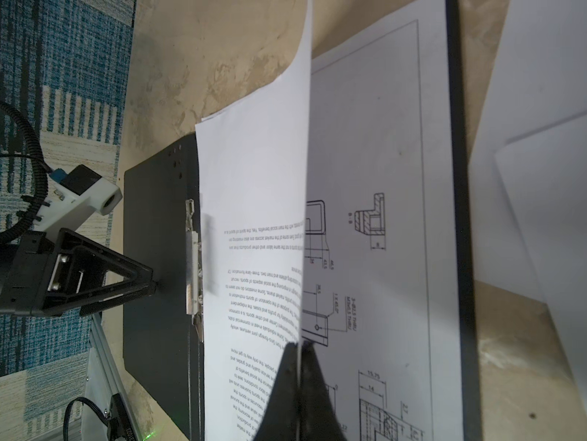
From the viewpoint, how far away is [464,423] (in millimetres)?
109

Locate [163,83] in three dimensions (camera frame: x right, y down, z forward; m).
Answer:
(-0.176, -0.172, 0.335)

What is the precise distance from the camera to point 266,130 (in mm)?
193

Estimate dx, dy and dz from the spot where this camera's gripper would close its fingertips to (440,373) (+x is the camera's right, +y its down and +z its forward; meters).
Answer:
(0.068, 0.017, 0.020)

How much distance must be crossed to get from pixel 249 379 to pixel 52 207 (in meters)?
0.257

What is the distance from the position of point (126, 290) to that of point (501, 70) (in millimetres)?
305

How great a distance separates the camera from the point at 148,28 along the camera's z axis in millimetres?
374

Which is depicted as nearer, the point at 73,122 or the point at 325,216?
the point at 325,216

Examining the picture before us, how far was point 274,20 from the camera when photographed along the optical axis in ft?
0.630

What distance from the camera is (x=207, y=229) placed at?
245 mm

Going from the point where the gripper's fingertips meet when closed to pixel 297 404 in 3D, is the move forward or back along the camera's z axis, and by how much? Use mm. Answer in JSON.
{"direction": "back", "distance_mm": 28}

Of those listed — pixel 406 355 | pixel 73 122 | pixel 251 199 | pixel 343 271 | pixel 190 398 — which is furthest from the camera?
pixel 73 122

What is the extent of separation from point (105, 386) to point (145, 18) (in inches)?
24.60

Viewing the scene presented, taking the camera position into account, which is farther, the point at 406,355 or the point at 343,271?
the point at 343,271

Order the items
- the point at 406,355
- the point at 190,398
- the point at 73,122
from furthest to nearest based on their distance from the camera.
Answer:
the point at 73,122
the point at 190,398
the point at 406,355

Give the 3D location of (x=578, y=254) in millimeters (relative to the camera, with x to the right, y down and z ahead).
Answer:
(102, 11, 87)

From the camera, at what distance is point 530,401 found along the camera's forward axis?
9.5 centimetres

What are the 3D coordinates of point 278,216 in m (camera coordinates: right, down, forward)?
(-0.011, -0.003, 0.185)

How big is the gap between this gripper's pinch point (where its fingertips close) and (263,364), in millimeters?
117

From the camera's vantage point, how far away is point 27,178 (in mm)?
440

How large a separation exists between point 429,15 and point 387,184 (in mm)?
78

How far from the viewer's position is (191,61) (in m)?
0.282

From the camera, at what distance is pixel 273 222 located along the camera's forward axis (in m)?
0.188

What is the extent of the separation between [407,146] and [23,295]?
0.962 ft

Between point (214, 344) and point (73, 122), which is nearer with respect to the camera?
point (214, 344)

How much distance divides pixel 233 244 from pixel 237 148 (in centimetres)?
7.9

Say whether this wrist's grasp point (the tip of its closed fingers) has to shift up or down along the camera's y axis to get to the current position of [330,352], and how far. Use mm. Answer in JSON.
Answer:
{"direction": "down", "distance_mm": 28}
